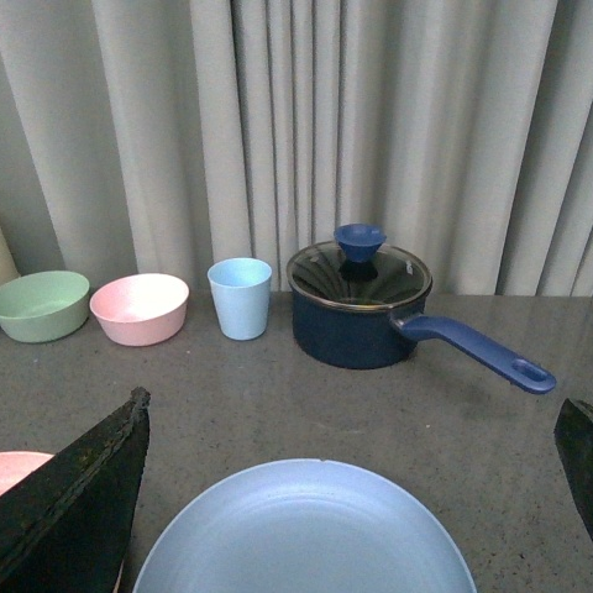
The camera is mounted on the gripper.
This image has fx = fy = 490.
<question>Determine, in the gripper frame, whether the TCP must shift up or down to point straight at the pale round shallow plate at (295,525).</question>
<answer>down</answer>
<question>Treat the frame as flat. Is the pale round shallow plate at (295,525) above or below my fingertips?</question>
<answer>below</answer>
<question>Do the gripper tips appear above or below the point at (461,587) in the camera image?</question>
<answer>above</answer>
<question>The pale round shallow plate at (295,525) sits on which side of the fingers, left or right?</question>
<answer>left</answer>
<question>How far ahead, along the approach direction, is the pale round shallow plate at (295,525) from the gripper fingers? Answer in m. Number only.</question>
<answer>0.165</answer>
